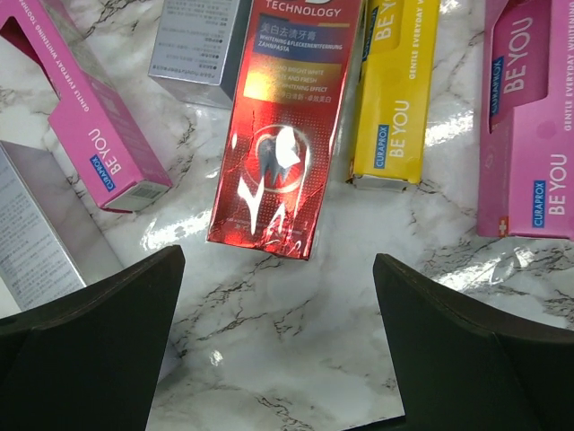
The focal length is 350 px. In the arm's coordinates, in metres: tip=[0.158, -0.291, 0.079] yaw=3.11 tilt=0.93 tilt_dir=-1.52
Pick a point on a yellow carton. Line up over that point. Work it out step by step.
Yellow carton: pixel (401, 29)
Spot straight below the gripper: (282, 260)
Offset right in the image ~ 0.060 m
Offset up in the image ~ 0.115 m
Image right, in the arm's axes = (cos(yaw), sin(yaw)) = (cos(3.11), sin(3.11)) = (-1.000, 0.032)
Image up, in the arm's axes = (-sin(yaw), cos(yaw)) = (-0.032, -1.000)
Move = offset right * image right + offset up * image up = 0.060 * (-1.000, 0.032) + 0.115 * (-0.032, -1.000) = (-0.064, -0.113) m
Target = tip + move = (0.158, -0.291) + (-0.064, -0.113) = (0.094, -0.404) m
Length of the move = sqrt((-0.064)**2 + (-0.113)**2) = 0.130 m
Already lined up (within 0.02 m)? 0.130 >= 0.02, so no
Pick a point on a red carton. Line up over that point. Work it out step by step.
Red carton: pixel (300, 42)
Spot straight below the gripper: (282, 260)
Offset right in the image ~ 0.010 m
Offset up in the image ~ 0.110 m
Image right, in the arm's axes = (cos(yaw), sin(yaw)) = (cos(3.11), sin(3.11)) = (-1.000, 0.032)
Image up, in the arm's axes = (-sin(yaw), cos(yaw)) = (-0.032, -1.000)
Move = offset right * image right + offset up * image up = 0.010 * (-1.000, 0.032) + 0.110 * (-0.032, -1.000) = (-0.014, -0.110) m
Target = tip + move = (0.158, -0.291) + (-0.014, -0.110) = (0.144, -0.401) m
Length of the move = sqrt((-0.014)**2 + (-0.110)**2) = 0.111 m
Already lined up (within 0.02 m)? 0.111 >= 0.02, so no
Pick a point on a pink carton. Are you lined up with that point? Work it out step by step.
Pink carton: pixel (124, 177)
Spot straight below the gripper: (282, 260)
Offset right in the image ~ -0.087 m
Offset up in the image ~ 0.044 m
Image right, in the arm's axes = (cos(yaw), sin(yaw)) = (cos(3.11), sin(3.11)) = (-1.000, 0.032)
Image up, in the arm's axes = (-sin(yaw), cos(yaw)) = (-0.032, -1.000)
Move = offset right * image right + offset up * image up = -0.087 * (-1.000, 0.032) + 0.044 * (-0.032, -1.000) = (0.086, -0.047) m
Target = tip + move = (0.158, -0.291) + (0.086, -0.047) = (0.244, -0.338) m
Length of the move = sqrt(0.086**2 + (-0.047)**2) = 0.098 m
Lined up (within 0.02 m)? 0.098 >= 0.02, so no
